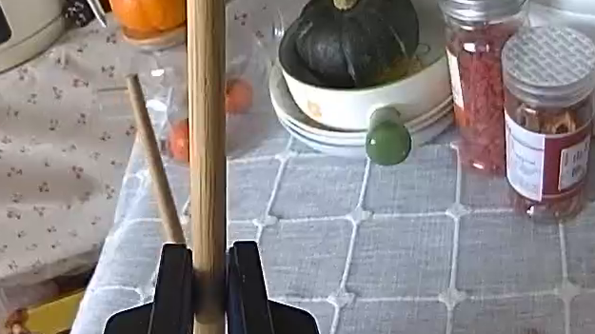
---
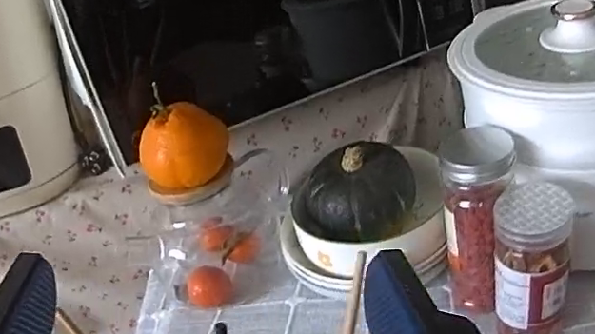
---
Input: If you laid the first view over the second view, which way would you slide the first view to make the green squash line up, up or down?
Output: down
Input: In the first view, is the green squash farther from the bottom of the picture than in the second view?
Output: yes
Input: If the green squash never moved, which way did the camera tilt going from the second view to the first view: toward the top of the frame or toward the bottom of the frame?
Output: toward the bottom of the frame
